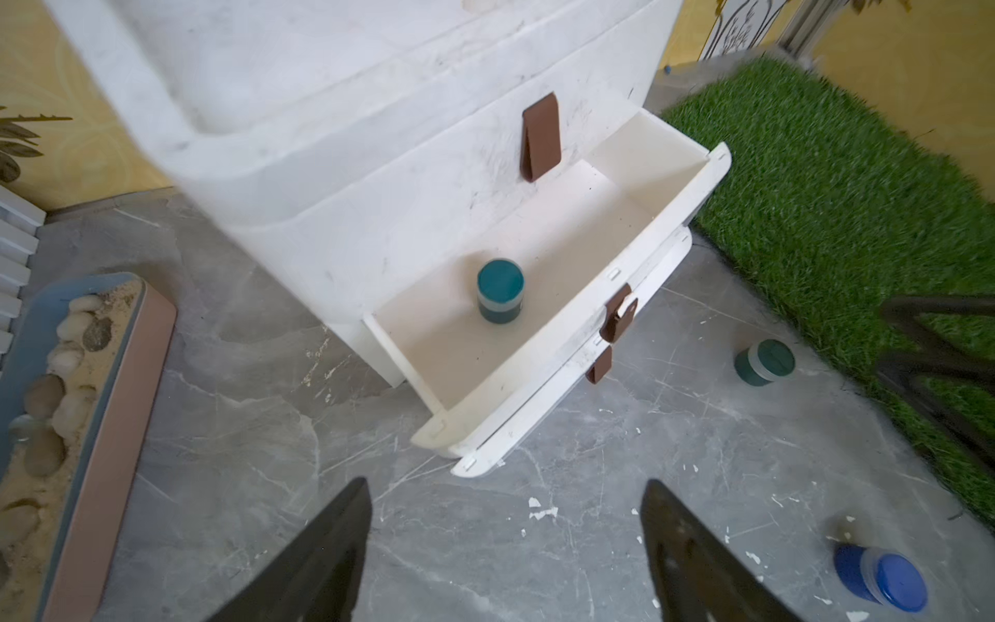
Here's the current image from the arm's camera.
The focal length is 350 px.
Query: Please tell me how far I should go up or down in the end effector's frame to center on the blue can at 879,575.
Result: 18.0 cm down.
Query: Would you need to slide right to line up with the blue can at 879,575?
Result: Yep.
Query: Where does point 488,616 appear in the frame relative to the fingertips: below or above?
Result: Below.
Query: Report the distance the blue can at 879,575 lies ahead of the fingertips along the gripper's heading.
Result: 7.2 cm.
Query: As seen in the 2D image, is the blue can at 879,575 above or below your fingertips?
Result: Below.
